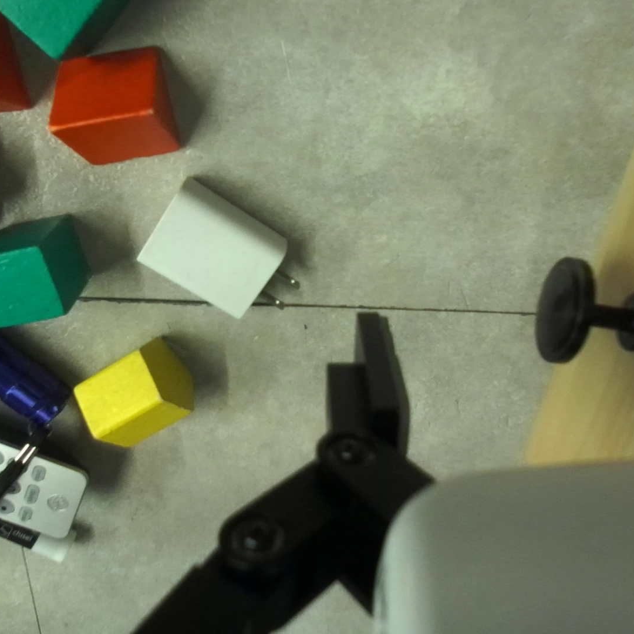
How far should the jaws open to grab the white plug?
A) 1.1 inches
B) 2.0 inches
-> B
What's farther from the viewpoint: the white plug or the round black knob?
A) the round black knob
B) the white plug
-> B
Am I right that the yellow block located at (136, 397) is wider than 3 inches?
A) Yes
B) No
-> B
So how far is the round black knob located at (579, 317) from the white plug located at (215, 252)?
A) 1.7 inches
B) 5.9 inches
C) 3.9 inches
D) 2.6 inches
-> B
